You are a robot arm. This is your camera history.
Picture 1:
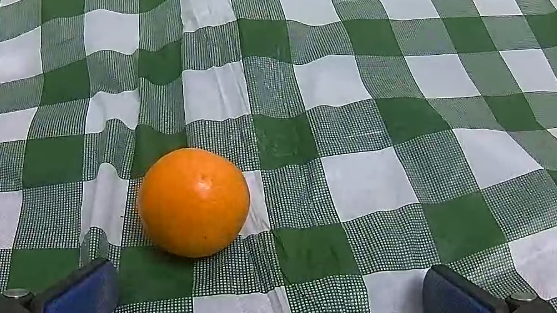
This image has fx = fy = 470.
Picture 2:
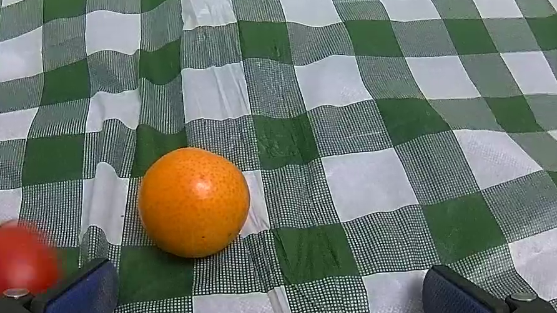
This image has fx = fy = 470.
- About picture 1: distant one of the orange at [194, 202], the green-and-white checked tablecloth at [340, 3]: The green-and-white checked tablecloth
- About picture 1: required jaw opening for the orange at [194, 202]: 3.9 centimeters
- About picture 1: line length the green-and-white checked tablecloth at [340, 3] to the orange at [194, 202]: 16.6 centimeters
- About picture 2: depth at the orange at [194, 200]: 15.0 centimeters
